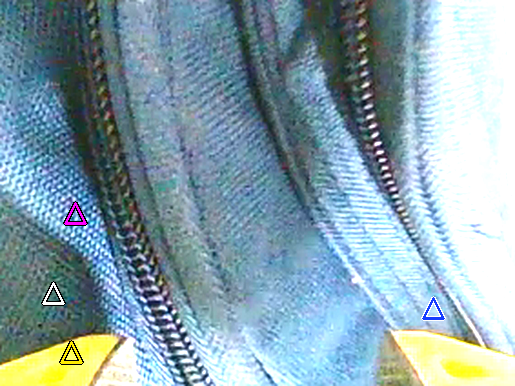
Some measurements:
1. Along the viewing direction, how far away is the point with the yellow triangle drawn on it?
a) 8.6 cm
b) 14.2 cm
a) 8.6 cm
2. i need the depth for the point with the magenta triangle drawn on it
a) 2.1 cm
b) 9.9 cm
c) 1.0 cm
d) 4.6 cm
b) 9.9 cm
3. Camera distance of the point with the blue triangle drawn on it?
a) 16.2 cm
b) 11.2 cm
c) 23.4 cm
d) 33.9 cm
b) 11.2 cm
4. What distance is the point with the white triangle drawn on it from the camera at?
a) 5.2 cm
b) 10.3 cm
b) 10.3 cm
